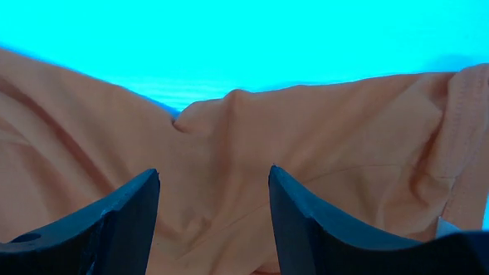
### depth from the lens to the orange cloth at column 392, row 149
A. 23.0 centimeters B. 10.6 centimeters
A

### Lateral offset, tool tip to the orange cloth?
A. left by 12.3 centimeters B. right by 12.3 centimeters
B

